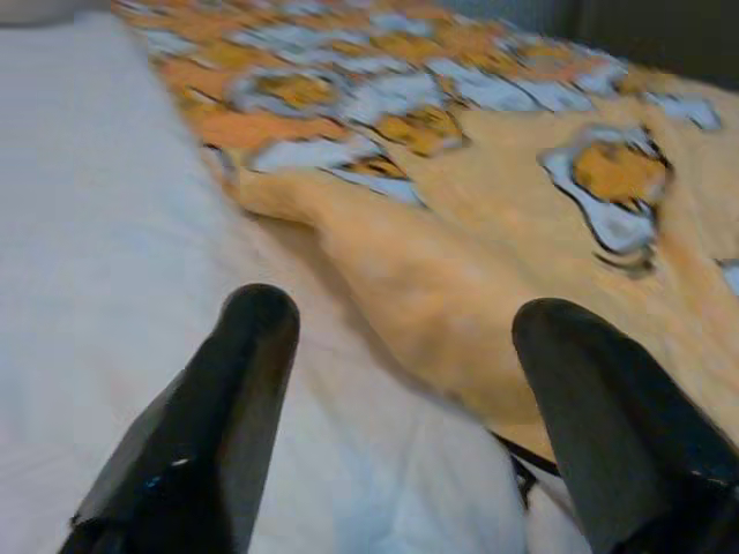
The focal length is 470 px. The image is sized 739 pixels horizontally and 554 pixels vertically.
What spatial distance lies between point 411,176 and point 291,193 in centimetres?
15.8

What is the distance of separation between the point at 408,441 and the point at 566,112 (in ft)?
1.68

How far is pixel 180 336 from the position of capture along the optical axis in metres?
0.28

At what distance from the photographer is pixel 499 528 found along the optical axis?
230 millimetres

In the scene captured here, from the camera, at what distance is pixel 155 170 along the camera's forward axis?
0.43 m

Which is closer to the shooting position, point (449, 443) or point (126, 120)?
point (449, 443)

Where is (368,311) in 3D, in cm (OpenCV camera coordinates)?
(-0.3, 1.8, 25.6)

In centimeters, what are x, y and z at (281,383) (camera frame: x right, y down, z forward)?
(-1.8, 2.1, 9.4)

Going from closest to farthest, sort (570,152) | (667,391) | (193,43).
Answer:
1. (667,391)
2. (570,152)
3. (193,43)

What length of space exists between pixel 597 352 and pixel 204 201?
0.38 meters

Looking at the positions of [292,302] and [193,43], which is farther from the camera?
[193,43]

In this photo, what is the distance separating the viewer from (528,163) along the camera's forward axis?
0.47 metres

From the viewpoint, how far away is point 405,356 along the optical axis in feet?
0.81

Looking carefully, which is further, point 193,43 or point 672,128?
point 193,43

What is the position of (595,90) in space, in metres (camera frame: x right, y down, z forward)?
(0.320, -0.271, 0.671)

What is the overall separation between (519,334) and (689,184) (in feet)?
1.48

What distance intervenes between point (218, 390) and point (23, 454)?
22.2 centimetres

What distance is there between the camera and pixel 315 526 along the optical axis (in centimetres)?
21.2

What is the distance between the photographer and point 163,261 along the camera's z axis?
334 mm

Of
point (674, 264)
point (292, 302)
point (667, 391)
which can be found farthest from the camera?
point (674, 264)

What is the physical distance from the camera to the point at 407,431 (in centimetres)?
25.0

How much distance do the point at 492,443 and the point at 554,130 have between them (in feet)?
1.37

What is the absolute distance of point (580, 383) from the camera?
0.08 m
